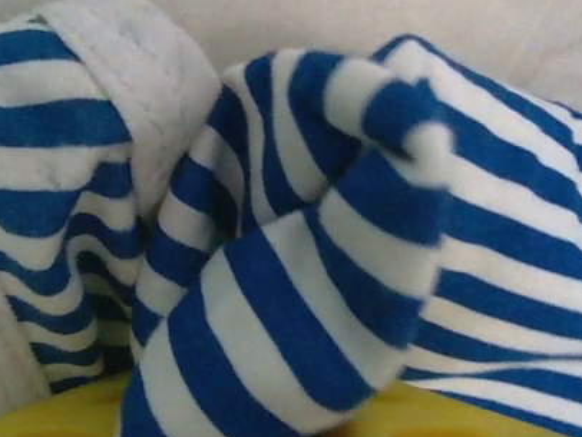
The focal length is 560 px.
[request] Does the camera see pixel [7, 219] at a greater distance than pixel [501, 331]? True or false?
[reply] false
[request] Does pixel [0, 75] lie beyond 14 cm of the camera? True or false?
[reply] false
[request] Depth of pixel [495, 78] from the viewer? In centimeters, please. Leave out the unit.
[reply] 9.8
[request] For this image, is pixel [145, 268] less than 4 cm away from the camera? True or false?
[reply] false
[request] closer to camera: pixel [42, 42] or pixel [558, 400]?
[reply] pixel [42, 42]
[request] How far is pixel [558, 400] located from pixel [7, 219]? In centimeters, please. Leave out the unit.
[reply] 10.2
